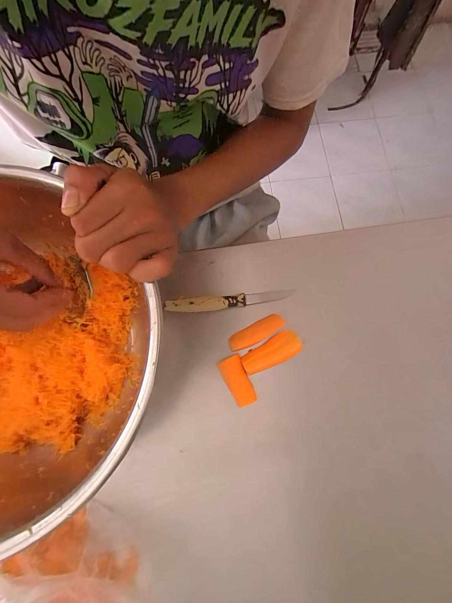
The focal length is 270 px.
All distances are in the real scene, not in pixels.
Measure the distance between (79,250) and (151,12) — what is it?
17.4 cm

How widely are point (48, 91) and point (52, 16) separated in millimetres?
47

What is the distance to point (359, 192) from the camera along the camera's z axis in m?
1.252

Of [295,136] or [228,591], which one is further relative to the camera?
[228,591]

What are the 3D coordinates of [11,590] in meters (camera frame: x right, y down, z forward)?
(-0.156, 0.211, 0.195)

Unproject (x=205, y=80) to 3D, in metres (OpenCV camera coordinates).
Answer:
(-0.018, -0.201, 0.243)

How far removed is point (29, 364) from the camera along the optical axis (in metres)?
0.278

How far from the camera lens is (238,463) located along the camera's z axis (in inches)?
54.58

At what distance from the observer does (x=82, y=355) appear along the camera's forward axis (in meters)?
0.293

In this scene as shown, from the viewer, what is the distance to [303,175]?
1342 millimetres

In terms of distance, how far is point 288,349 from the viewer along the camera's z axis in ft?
1.002

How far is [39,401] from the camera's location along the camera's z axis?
269mm

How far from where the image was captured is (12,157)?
1.111 m

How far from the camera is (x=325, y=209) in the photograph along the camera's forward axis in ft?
4.155

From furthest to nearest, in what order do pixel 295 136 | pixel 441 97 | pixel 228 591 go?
1. pixel 441 97
2. pixel 228 591
3. pixel 295 136

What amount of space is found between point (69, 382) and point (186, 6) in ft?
1.124

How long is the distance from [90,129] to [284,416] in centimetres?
143.0

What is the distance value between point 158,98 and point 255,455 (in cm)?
149.7

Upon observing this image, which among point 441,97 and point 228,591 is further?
point 441,97

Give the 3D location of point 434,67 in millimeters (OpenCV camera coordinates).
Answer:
(1120, -1257, 1435)

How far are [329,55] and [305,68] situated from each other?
0.111 ft

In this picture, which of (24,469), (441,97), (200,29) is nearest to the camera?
(200,29)
